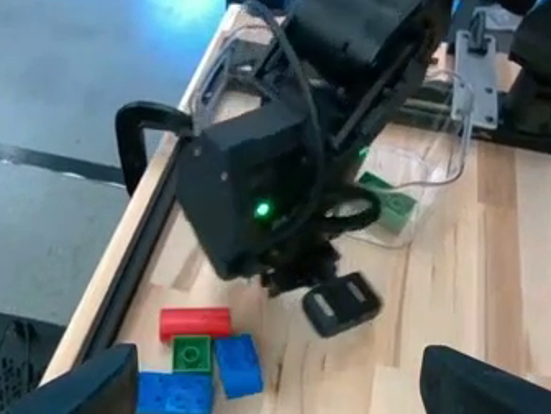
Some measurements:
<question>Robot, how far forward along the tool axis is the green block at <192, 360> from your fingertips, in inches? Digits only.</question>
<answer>12</answer>
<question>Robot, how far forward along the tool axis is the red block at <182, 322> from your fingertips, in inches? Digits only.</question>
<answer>13</answer>
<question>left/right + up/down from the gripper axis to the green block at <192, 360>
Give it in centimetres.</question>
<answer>4 left; 16 down</answer>
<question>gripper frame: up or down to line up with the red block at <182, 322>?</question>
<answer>down</answer>
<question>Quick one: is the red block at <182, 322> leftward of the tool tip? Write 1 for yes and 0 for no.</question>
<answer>1</answer>
